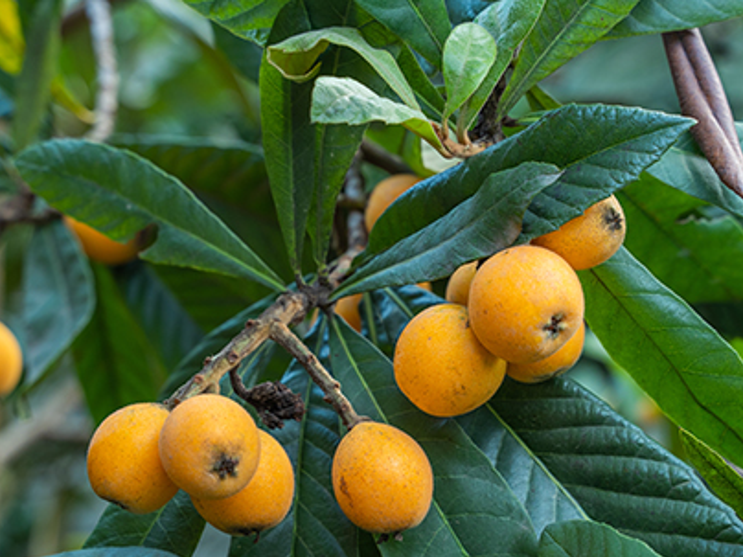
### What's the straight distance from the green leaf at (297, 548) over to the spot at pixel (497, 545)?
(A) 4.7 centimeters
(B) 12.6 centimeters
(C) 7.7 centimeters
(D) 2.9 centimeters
C

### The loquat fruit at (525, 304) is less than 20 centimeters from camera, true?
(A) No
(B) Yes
A

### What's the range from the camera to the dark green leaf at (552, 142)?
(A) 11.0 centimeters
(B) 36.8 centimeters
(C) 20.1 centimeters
B

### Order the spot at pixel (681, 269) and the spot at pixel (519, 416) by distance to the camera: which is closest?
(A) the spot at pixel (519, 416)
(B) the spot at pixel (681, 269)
A

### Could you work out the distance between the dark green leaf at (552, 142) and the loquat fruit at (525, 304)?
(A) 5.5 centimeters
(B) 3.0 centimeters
A

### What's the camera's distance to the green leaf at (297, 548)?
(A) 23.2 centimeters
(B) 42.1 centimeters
B

